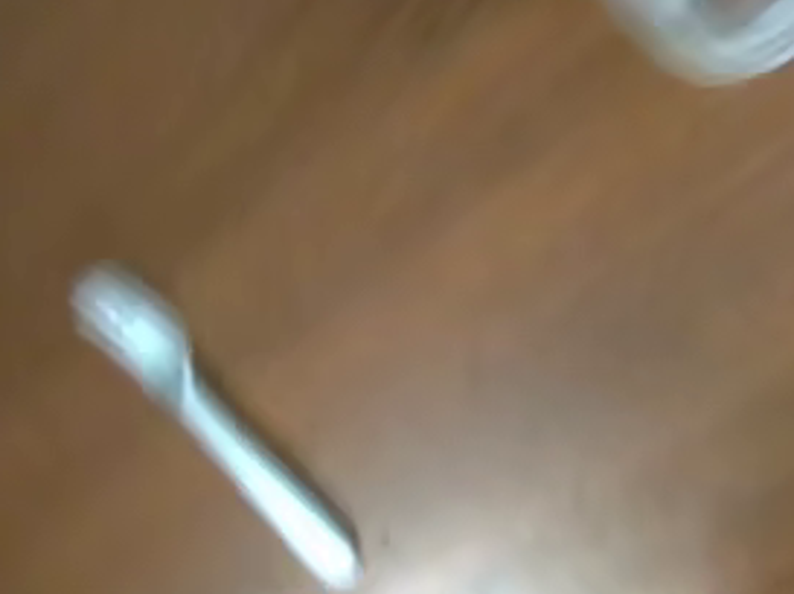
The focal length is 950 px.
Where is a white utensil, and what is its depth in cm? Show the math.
Position in the image: (129, 321)
Endpoints: (84, 276), (360, 564)
Size in pixels = √((360 − 84)² + (564 − 276)²) = 399 px
Real size ≈ 16.5 cm
Distance = focal length × real size ÷ size in pixels = 950 × 16.5 ÷ 399 = 39.3 cm
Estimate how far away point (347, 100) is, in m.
0.340
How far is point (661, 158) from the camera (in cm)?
33.0
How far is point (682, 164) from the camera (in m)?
0.330
